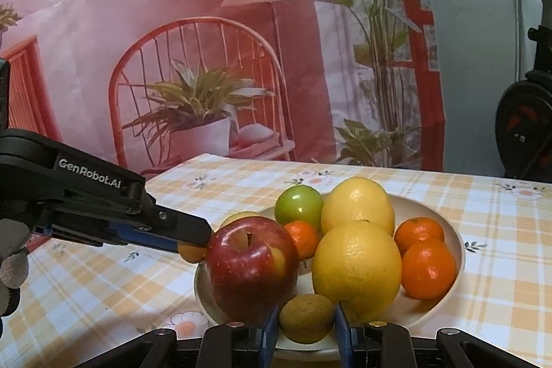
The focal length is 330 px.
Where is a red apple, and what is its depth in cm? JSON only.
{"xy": [251, 267], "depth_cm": 18.1}
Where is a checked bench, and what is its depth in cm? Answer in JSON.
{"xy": [544, 277], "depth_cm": 19.8}
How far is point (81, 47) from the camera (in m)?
0.498
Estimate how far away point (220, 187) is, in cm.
47.3
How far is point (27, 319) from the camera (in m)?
0.249
